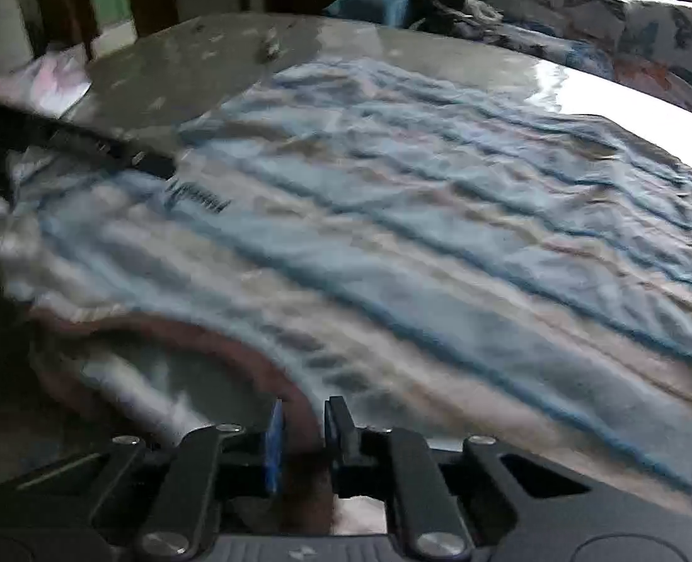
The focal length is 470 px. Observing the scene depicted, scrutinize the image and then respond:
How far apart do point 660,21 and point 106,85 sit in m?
1.792

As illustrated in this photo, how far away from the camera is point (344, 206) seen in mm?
282

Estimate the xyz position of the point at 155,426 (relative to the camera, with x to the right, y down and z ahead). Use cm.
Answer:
(-7.5, 5.8, 16.8)

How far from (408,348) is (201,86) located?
1.288 feet

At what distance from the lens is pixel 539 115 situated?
0.384 meters

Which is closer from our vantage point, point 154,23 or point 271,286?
point 271,286

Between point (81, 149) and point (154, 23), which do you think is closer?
point (81, 149)

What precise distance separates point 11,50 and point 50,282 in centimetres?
475.2

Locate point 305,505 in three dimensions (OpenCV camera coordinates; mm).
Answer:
(-12, 75, 144)

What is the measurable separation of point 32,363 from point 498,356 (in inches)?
8.65

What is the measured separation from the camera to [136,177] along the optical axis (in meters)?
0.306

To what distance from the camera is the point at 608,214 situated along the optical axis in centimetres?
27.5

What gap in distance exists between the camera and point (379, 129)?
1.180ft

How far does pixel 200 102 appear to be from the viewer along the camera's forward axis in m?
0.420

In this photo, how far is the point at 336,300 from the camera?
0.724ft

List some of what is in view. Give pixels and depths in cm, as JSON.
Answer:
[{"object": "reddish-brown collar", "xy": [239, 356], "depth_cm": 19.1}]

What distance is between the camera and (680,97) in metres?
1.267
